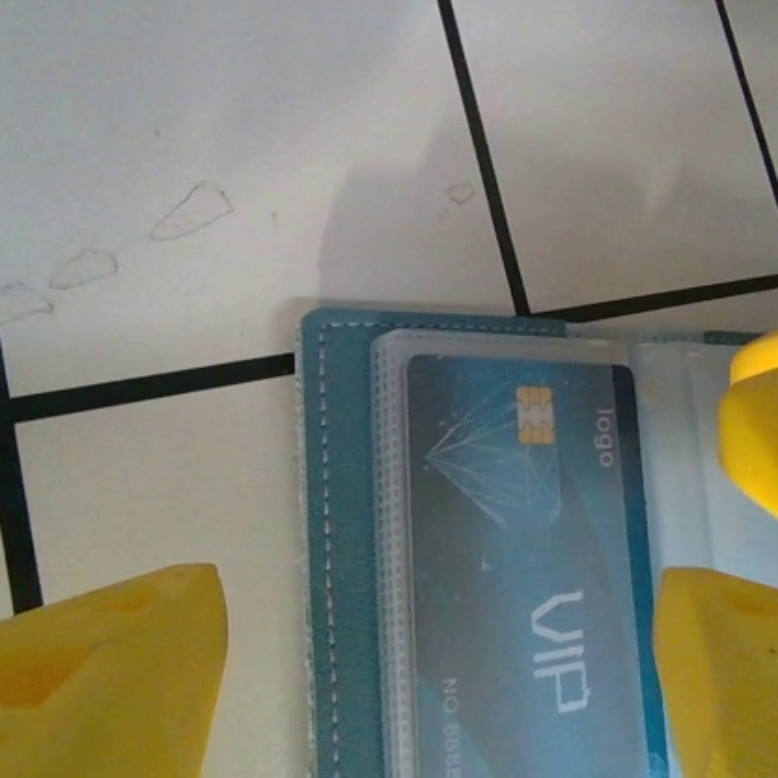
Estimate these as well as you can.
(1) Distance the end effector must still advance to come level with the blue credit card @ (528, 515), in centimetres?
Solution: 3.9 centimetres
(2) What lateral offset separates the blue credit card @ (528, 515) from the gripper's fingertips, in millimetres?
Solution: Right by 17 millimetres
